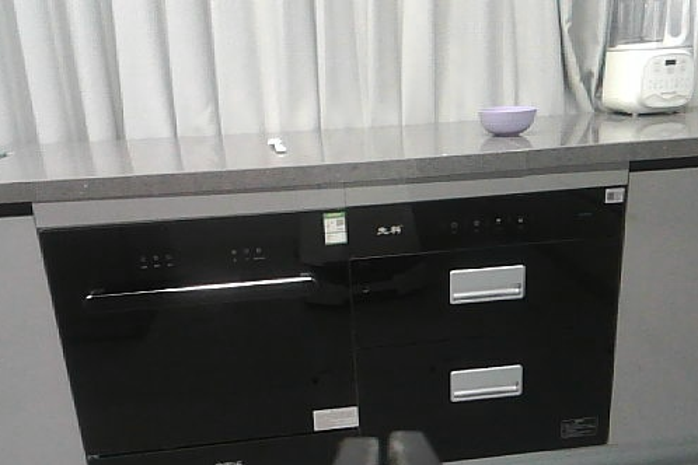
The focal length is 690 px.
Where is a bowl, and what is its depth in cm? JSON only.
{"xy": [506, 122], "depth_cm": 153.6}
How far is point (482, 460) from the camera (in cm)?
163.5
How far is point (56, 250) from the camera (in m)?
1.315
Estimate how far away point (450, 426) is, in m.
1.587
